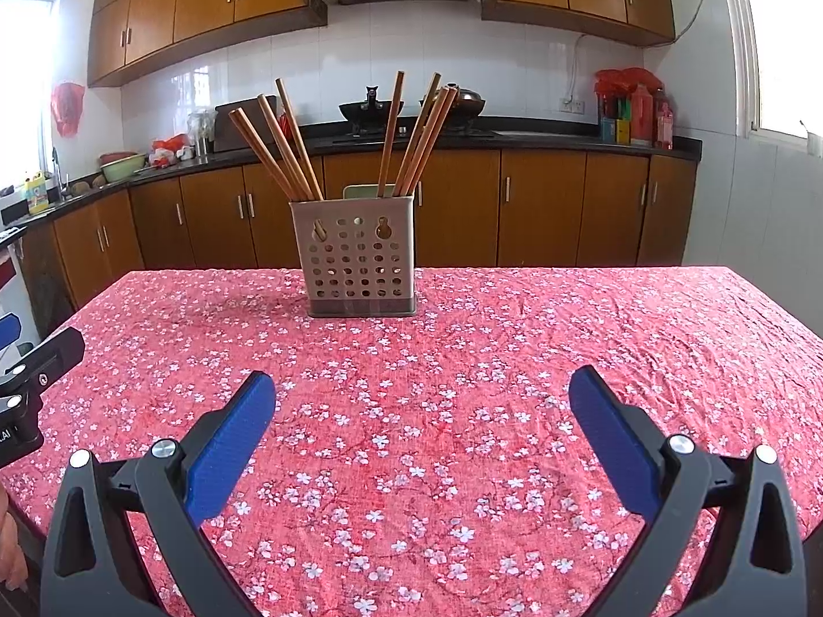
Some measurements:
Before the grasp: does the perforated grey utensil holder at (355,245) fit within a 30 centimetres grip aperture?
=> Yes.
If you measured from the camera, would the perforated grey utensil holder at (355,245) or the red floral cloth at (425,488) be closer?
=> The red floral cloth.
